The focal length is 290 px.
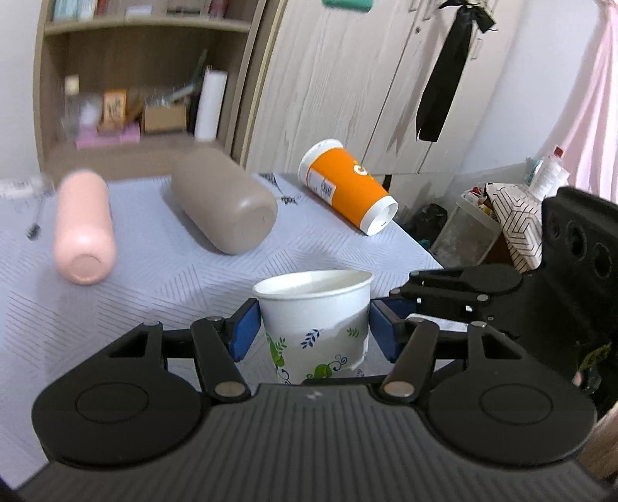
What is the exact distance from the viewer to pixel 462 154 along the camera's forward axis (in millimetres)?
1260

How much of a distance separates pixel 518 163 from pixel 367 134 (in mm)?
831

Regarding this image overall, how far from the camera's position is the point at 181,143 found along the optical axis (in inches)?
25.20

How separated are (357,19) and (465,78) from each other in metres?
0.624

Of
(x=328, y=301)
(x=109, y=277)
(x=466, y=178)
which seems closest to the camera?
(x=328, y=301)

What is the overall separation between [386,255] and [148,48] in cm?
82.5

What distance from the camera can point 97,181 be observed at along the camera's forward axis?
21.8 cm

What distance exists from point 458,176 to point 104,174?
4.871 feet

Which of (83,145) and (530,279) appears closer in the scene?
(530,279)

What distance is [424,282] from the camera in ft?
0.646

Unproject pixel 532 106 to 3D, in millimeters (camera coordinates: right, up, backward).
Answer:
(1010, 603, -928)

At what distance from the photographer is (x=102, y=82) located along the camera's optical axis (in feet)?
1.849

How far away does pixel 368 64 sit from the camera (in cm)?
63.7

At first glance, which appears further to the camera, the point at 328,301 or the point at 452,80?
the point at 452,80

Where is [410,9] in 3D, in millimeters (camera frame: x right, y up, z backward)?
(264, 620, -563)

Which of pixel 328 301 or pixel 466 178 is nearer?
pixel 328 301

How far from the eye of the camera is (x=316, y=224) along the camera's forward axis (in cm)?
37.1

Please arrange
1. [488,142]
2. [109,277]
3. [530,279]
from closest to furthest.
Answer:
[530,279] < [109,277] < [488,142]

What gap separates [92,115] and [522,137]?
5.352 feet

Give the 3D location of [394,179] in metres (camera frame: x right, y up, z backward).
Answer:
(0.309, 0.222, -1.048)

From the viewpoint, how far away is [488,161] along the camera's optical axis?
3.896 feet

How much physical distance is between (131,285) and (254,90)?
0.508m

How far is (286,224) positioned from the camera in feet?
1.148
